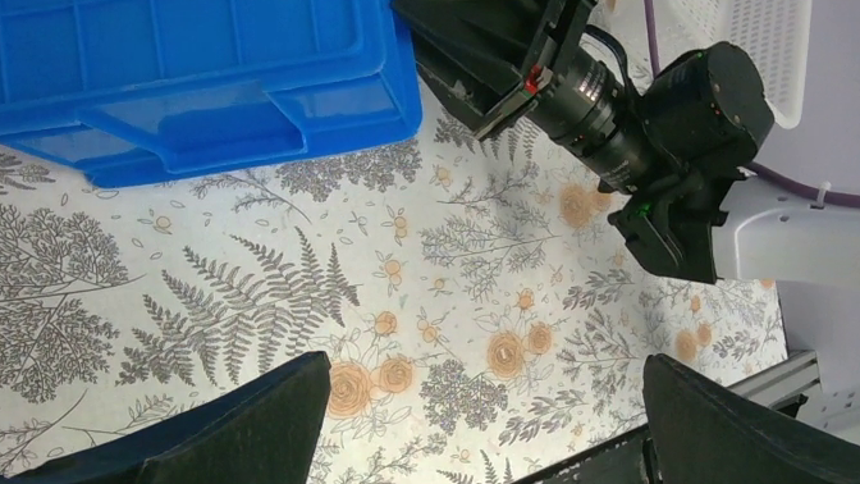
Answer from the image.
Is the container at x=151, y=82 left or right of the gripper, and by how much?
A. left by 14 cm
B. right by 14 cm
A.
What is the projected distance from the fingertips to the container at x=151, y=82 along the approach direction?
A. 14 cm
B. 23 cm
A.
